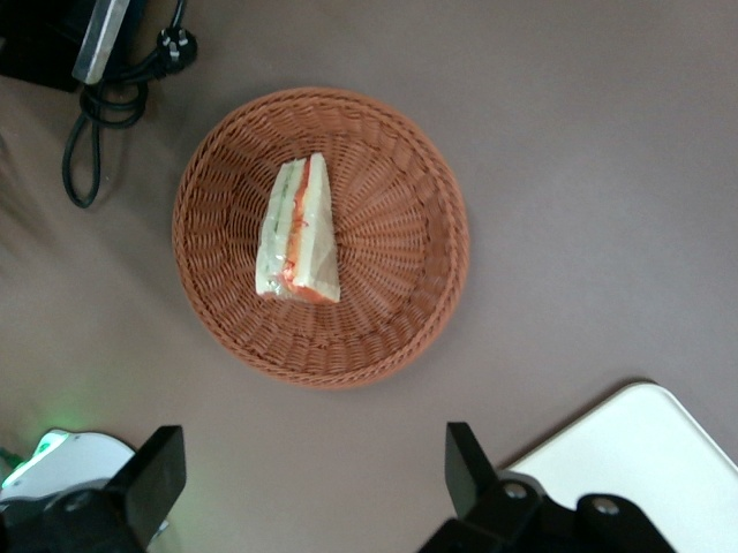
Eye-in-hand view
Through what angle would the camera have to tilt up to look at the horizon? Roughly 75°.
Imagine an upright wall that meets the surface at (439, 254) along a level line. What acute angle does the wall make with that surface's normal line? Roughly 64°.
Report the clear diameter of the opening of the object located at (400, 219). Roughly 10.7 inches.
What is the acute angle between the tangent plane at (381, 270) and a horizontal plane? Roughly 5°.
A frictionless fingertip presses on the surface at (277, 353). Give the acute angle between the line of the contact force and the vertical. Roughly 58°.
